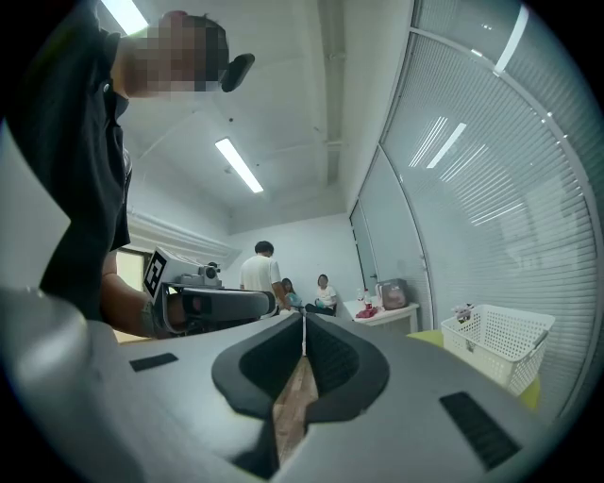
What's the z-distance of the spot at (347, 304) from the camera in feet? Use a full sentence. The distance between the camera and the spot at (347, 304) comes out to 5.5 feet.
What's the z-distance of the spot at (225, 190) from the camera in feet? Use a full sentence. The distance between the camera and the spot at (225, 190) comes out to 9.8 feet.
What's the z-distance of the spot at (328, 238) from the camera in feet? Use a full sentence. The distance between the camera and the spot at (328, 238) comes out to 10.5 feet.
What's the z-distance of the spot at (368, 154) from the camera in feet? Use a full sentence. The distance between the camera and the spot at (368, 154) comes out to 4.9 feet.
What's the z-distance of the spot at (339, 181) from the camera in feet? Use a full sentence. The distance between the camera and the spot at (339, 181) comes out to 11.0 feet.
